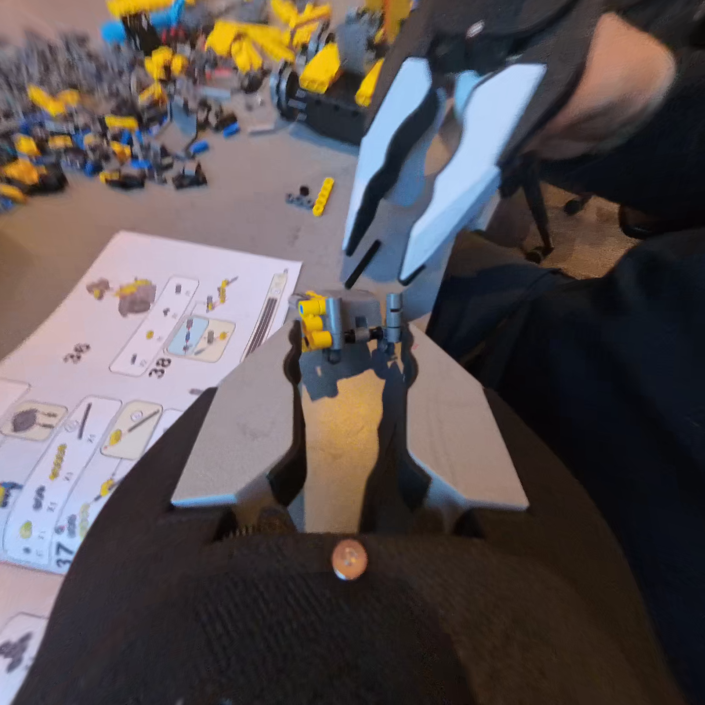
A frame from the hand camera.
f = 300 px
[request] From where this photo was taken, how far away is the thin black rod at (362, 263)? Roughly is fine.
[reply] 20 cm
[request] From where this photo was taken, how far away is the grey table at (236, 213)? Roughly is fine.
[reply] 22 cm
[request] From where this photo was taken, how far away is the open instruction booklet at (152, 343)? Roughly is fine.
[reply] 16 cm
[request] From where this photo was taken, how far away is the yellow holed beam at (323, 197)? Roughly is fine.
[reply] 23 cm
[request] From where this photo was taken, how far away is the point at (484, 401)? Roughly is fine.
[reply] 9 cm
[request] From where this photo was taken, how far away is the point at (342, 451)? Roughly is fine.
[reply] 15 cm
